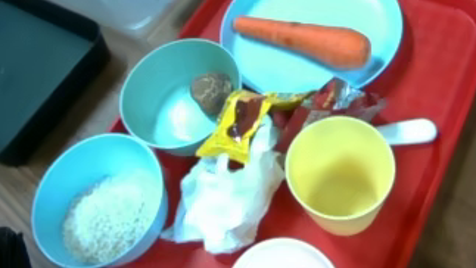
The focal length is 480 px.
the yellow cup left or right of hand = right
Euclidean distance to the spoon from fingertips (mm) = 352
end effector approach offset of the yellow cup (mm) = 249
